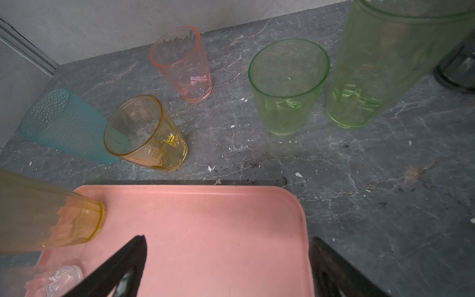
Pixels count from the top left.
Q1. What's the along-axis gap between the gripper tips and the salmon-pink tray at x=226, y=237?
A1. 7.7cm forward.

